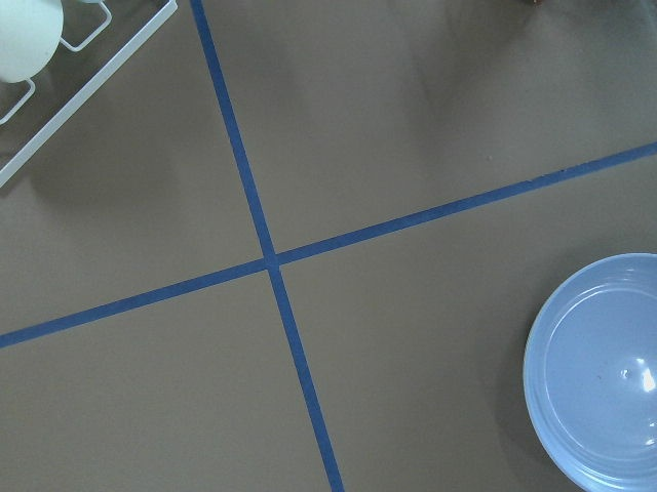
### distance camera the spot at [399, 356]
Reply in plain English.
The spot at [399, 356] appears at a camera distance of 39.5 cm.

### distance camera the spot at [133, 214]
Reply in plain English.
The spot at [133, 214] appears at a camera distance of 39.4 cm.

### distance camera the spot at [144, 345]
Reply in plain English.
The spot at [144, 345] appears at a camera distance of 38.5 cm.

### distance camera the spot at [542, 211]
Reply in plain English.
The spot at [542, 211] appears at a camera distance of 41.3 cm.

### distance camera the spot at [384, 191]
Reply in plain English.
The spot at [384, 191] appears at a camera distance of 40.7 cm.

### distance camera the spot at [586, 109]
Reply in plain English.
The spot at [586, 109] appears at a camera distance of 42.2 cm.

